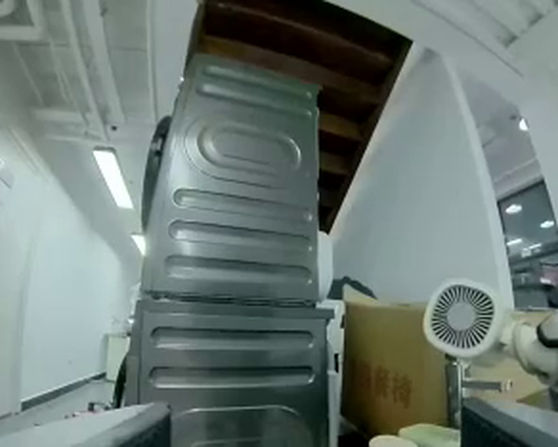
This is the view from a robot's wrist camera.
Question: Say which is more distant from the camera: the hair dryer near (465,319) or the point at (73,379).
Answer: point at (73,379)

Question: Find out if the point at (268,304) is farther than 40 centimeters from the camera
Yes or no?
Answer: yes

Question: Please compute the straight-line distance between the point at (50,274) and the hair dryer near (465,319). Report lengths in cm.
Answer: 346

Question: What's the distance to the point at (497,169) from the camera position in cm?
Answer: 333

